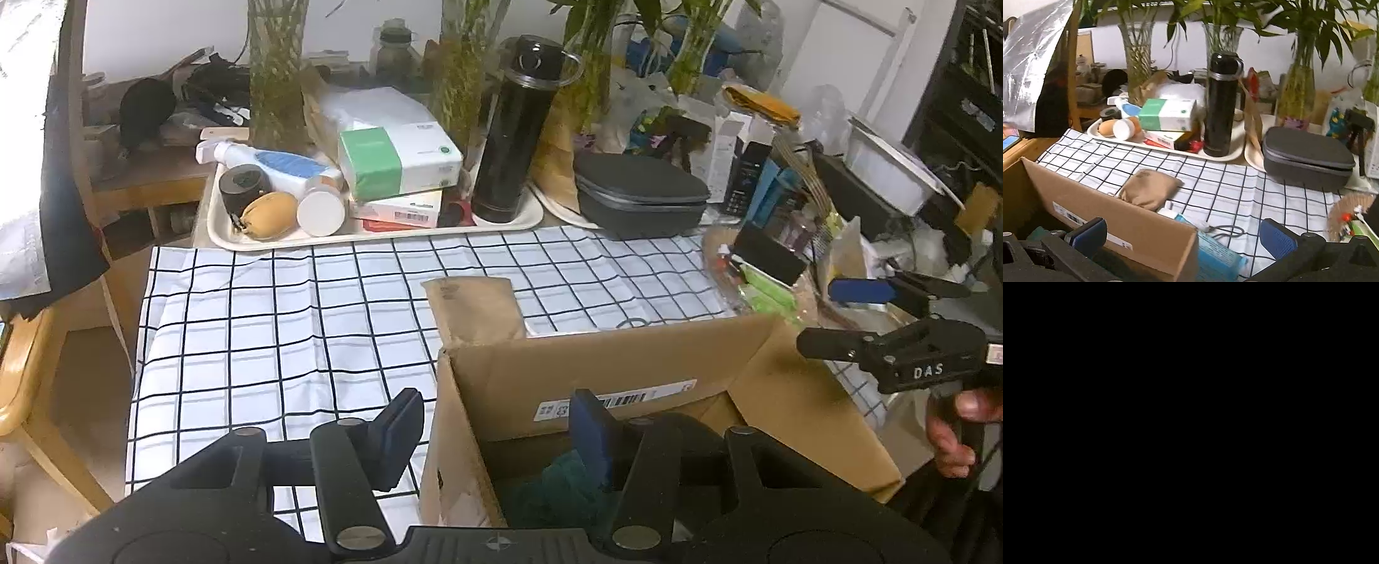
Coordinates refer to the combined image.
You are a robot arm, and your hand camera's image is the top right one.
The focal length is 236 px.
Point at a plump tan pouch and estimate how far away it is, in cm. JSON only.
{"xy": [1150, 190], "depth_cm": 45.2}
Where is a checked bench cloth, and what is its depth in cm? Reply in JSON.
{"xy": [1219, 177], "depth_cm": 50.3}
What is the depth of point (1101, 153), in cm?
57.0
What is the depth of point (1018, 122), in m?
0.659
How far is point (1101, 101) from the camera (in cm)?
105.7
